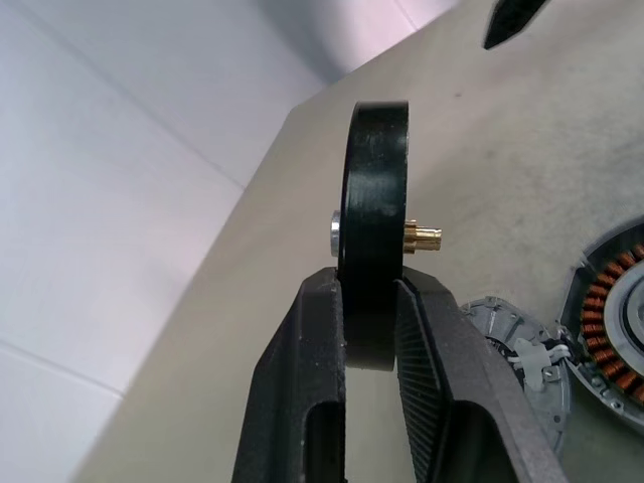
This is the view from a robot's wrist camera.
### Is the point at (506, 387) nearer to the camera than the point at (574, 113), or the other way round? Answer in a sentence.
That would be the point at (506, 387).

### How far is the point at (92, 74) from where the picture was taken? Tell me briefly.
Around 60.8 cm.

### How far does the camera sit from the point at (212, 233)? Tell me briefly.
Approximately 71.2 cm.

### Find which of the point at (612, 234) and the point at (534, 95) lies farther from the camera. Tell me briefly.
The point at (534, 95), I'd say.

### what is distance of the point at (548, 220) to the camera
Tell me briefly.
Somewhere near 23.7 cm.

